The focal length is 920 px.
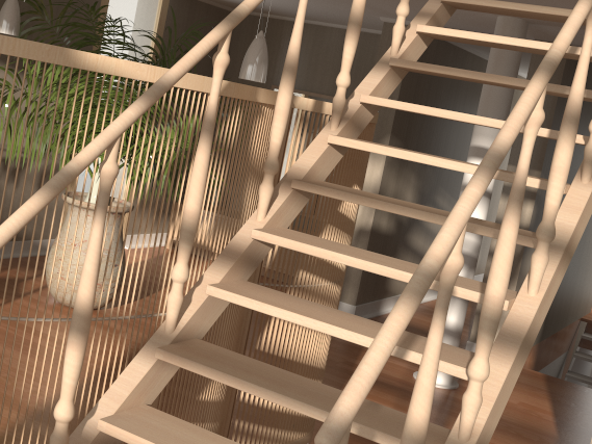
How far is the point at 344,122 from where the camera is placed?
11.4 ft

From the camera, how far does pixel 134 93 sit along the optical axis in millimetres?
5746

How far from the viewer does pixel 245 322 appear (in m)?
3.79

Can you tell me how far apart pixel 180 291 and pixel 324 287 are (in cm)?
139

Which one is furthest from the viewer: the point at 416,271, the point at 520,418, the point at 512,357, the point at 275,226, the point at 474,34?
the point at 520,418

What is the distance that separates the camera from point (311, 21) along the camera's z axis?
28.4 feet

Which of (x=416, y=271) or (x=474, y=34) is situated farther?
(x=474, y=34)

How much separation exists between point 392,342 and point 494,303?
0.70 m

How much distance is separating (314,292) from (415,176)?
4.10 metres

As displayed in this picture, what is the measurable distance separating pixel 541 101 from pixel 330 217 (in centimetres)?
179

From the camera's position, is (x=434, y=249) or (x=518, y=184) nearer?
(x=434, y=249)

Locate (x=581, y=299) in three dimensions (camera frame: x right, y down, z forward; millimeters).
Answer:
(2873, 781, 9432)

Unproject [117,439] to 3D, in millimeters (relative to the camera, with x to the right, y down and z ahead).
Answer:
(-503, 609, 2621)

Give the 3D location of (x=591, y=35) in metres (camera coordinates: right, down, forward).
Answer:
(0.83, -0.53, 2.59)

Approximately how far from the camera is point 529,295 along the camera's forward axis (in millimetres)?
2693

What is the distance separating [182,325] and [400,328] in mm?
1220

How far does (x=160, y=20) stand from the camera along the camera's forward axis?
812 cm

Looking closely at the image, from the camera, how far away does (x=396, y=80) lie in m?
3.79

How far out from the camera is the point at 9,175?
6.98 metres

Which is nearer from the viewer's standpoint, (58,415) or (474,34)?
(58,415)

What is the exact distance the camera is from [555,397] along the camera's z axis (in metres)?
6.35

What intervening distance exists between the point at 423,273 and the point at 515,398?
4.62 metres

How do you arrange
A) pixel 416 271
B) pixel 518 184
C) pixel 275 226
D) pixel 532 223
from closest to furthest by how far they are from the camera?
pixel 416 271
pixel 518 184
pixel 275 226
pixel 532 223
